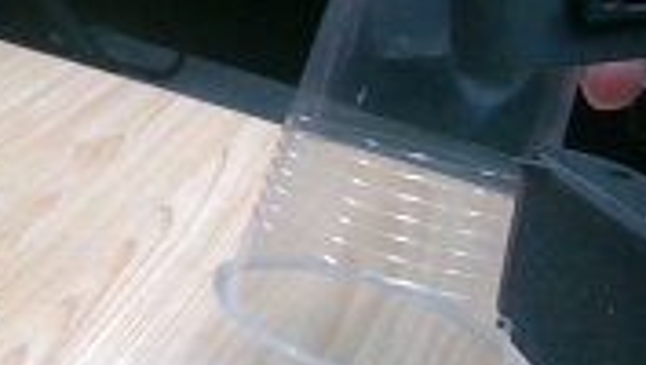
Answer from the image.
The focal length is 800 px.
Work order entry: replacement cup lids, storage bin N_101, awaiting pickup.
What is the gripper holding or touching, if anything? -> A clear plastic cup
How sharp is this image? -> Blurry and low resolution
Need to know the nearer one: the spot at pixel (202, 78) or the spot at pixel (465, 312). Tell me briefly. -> Pretty sure it's the spot at pixel (465, 312).
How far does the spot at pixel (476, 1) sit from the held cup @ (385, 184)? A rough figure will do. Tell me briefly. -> Estimated: 4 centimetres.
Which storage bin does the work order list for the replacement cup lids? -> The work order lists storage bin N_101.
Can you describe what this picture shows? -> A clear, ridged plastic cup is tilted above a light wood-grain surface, with dark areas behind it and a fingertip-like pinkish shape near the right edge.
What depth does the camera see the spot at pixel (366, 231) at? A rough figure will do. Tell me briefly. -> 16 centimetres, roughly.
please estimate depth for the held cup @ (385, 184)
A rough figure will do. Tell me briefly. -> It's about 16 centimetres away.
